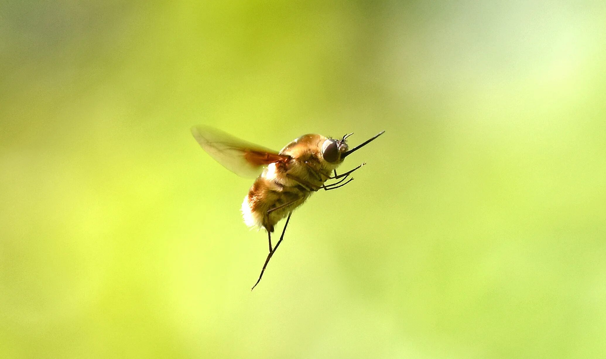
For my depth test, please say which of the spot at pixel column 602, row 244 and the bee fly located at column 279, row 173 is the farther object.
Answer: the spot at pixel column 602, row 244
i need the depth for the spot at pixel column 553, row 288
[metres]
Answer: about 0.083 m
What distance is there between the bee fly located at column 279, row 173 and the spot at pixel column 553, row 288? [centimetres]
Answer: about 4.5 cm
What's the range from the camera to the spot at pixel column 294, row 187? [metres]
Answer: about 0.059 m
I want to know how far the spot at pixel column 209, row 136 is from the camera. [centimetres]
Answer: about 5.8 cm
